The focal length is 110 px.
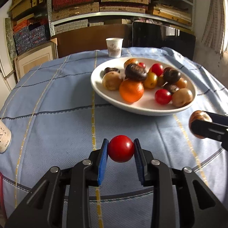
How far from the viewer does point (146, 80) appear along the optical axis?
0.220m

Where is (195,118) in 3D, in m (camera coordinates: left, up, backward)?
(-0.101, -0.005, -0.106)

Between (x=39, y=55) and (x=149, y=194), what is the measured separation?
143.9cm

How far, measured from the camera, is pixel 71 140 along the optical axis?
6.46 inches

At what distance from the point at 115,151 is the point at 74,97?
178mm

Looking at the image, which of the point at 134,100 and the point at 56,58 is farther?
the point at 56,58

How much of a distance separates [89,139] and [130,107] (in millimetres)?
82

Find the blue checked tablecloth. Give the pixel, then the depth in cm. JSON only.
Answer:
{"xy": [51, 108], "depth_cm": 21.6}

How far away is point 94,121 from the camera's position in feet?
0.622

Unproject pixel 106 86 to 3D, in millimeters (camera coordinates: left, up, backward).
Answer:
(16, 58, -222)

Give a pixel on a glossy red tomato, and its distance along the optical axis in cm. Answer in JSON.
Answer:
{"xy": [121, 148], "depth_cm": 10.3}

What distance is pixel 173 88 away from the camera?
0.204 m

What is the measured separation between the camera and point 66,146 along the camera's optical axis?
0.516 ft

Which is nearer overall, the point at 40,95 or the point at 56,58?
the point at 40,95

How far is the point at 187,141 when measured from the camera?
0.152 meters

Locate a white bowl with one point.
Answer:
[104, 91]

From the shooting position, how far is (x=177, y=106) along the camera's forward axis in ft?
0.583

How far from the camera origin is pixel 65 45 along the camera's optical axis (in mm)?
960

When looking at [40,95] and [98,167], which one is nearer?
[98,167]

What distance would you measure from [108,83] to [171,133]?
15.5 cm
